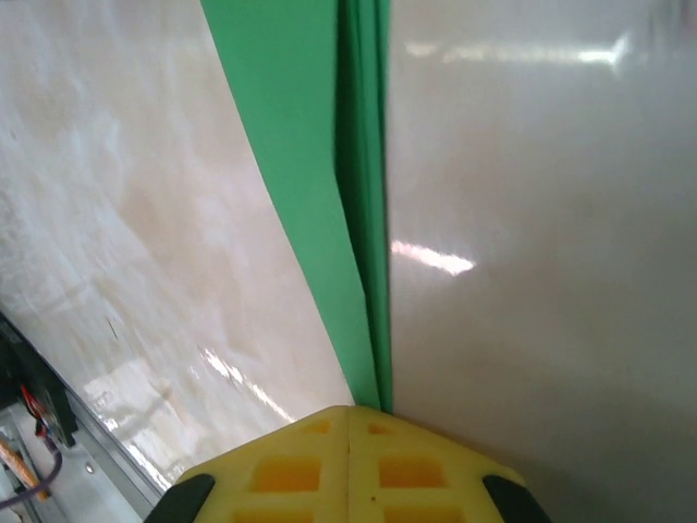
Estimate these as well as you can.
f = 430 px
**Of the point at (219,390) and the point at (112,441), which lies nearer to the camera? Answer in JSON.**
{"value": "point at (219,390)"}

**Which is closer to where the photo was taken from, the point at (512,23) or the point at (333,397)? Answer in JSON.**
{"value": "point at (512,23)"}

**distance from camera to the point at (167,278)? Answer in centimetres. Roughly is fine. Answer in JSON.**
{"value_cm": 13}

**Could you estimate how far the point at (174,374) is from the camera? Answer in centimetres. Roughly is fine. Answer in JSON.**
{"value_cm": 15}

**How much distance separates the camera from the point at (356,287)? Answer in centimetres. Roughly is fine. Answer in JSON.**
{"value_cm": 8}

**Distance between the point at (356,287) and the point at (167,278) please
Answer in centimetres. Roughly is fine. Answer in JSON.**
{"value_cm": 8}

